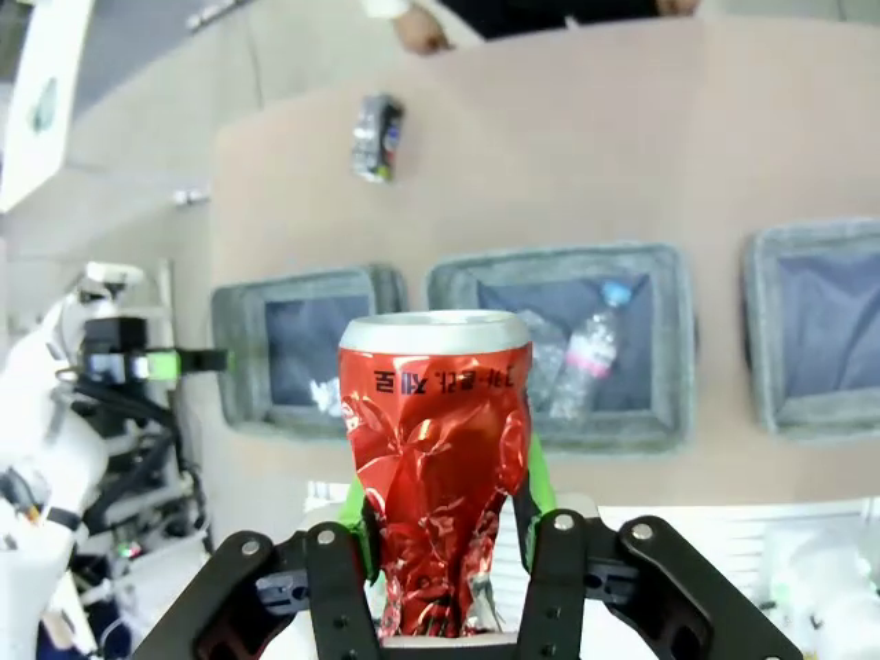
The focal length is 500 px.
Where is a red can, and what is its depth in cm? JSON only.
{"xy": [437, 466], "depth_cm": 11.4}
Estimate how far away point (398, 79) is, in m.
0.636
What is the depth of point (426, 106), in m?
0.624
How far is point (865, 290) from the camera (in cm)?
42.1
